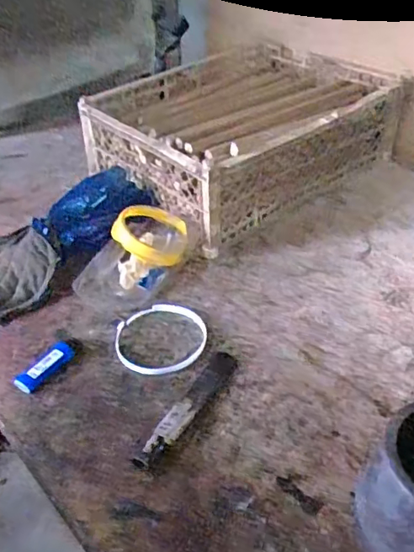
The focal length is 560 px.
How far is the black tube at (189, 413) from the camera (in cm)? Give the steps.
Edges: (232, 355), (141, 468)
Physical span ≈ 14.1 cm
Apparent span = √((232 - 141)² + (468 - 355)²) = 145 px
Distance from the camera = focal length × physical span / apparent span = 560 × 14.1 / 145 = 54.5 cm
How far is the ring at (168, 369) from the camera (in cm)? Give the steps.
Edges: (114, 339), (208, 339)
Physical span ≈ 10.4 cm
Apparent span = 208 - 114 = 94 px
Distance from the camera = focal length × physical span / apparent span = 560 × 10.4 / 94 = 62.0 cm
